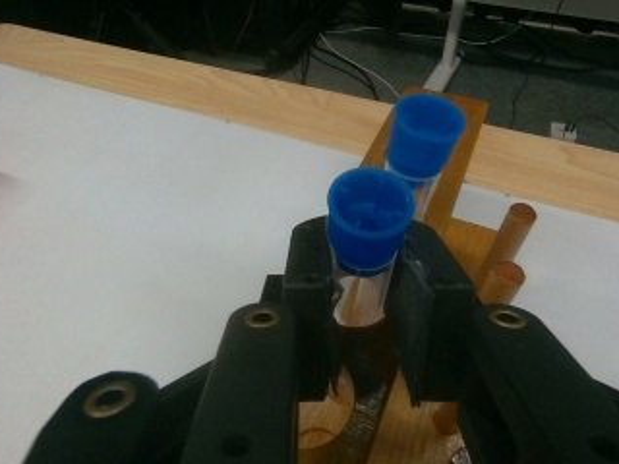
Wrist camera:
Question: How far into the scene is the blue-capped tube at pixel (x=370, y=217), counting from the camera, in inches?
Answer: 2.9

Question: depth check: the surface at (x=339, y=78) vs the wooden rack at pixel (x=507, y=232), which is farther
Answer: surface at (x=339, y=78)

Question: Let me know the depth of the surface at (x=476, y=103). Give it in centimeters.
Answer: 16.9

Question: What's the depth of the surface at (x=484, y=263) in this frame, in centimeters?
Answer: 16.6

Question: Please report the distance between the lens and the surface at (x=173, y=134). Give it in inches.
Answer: 12.2

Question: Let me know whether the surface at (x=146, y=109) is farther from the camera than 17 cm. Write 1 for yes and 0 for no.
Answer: 1

